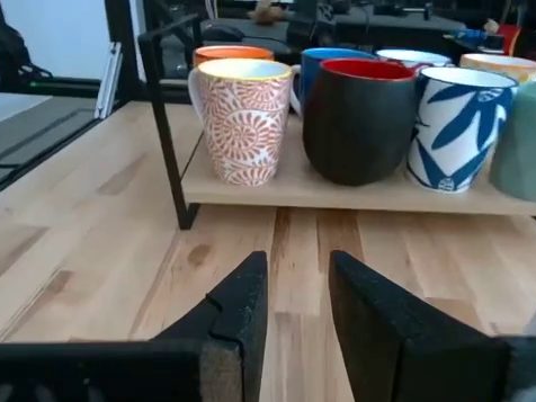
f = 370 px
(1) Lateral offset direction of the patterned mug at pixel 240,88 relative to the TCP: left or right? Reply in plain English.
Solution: Relative to my fingers, the patterned mug at pixel 240,88 is on my left.
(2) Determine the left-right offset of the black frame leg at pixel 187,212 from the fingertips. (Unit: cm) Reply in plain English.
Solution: In the left-right direction, the black frame leg at pixel 187,212 is displaced from the claw by 9.1cm left.
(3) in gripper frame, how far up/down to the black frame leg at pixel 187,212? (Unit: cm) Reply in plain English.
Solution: The up/down offset of the black frame leg at pixel 187,212 from the tool axis, in the end effector's frame, is 7.9cm down.
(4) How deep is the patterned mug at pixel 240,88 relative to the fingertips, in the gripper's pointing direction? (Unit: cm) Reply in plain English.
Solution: In the gripper's forward direction, the gap from the tips to the patterned mug at pixel 240,88 measures 21.0cm.
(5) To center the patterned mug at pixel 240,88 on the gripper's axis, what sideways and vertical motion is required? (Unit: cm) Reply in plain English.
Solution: In gripper coordinates, pointing the fingers straight at the patterned mug at pixel 240,88 calls for a shift of 3.3cm left and 4.0cm up.
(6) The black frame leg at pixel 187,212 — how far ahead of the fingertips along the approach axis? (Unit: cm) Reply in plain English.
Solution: The remaining forward travel before the fingers are even with the black frame leg at pixel 187,212 is 24.0cm.
